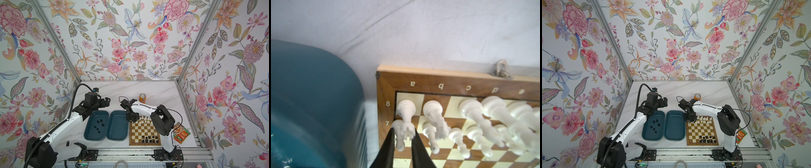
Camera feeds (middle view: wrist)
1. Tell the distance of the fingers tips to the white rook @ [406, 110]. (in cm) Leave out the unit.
2.8
